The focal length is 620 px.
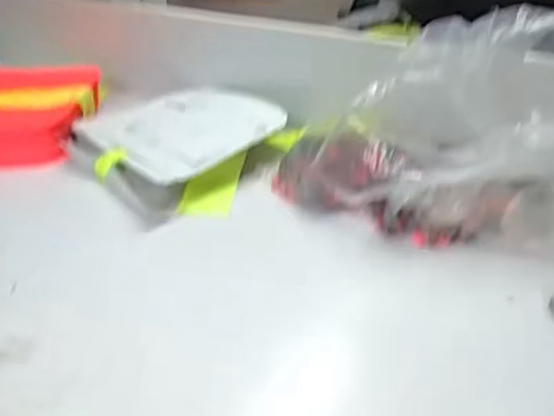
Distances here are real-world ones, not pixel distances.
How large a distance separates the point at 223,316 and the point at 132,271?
0.548 feet

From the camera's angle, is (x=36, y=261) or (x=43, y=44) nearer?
(x=36, y=261)

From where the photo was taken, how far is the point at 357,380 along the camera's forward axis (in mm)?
700

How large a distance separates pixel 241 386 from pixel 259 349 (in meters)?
0.063

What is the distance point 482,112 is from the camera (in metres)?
0.829

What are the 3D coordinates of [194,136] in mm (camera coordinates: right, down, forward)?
(-149, -125, 1127)

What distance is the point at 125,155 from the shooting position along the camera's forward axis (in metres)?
1.091

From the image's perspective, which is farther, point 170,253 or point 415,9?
point 415,9

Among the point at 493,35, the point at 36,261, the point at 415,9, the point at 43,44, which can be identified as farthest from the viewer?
the point at 415,9

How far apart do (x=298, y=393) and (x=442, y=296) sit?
25.4 centimetres

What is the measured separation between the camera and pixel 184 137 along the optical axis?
1127 mm

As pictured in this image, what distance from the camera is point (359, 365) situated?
0.720 metres

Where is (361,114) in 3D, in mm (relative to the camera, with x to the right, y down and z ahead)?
(117, -126, 872)

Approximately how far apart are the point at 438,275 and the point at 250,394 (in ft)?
1.061

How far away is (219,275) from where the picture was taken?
86.7cm

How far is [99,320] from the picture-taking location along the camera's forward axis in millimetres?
787

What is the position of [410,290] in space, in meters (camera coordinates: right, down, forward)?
(0.180, 0.113, 0.829)

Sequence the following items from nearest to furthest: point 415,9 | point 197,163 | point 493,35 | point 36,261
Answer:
point 493,35, point 36,261, point 197,163, point 415,9

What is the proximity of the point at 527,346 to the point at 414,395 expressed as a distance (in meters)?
0.157

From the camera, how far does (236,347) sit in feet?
2.440

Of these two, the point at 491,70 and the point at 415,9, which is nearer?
the point at 491,70

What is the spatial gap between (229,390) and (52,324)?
267 millimetres

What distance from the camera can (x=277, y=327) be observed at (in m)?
0.775
